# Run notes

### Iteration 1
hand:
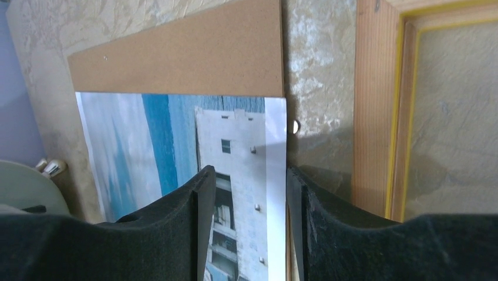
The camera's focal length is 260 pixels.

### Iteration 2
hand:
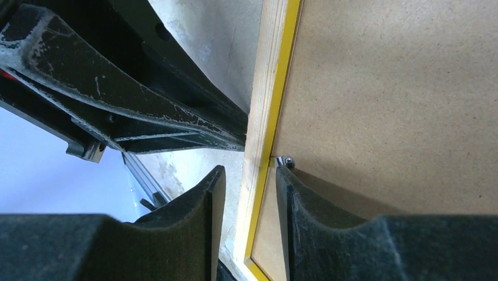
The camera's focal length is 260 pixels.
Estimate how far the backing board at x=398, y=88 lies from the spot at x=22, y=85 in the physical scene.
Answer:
That's roughly 15.4cm.
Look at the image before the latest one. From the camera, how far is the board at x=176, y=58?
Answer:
Close to 19.2cm.
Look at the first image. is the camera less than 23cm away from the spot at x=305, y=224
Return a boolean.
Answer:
True
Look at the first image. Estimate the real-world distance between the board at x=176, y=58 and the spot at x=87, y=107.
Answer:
~19.3cm
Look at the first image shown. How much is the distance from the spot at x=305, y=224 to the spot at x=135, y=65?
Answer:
That's roughly 20.8cm.
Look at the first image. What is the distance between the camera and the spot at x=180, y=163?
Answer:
It's 21.6cm away.
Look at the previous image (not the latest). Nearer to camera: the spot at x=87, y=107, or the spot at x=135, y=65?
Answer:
The spot at x=135, y=65 is nearer the lens.
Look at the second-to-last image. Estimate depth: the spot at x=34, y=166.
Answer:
51.0cm.
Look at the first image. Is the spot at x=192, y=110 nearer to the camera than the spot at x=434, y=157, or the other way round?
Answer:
the spot at x=434, y=157
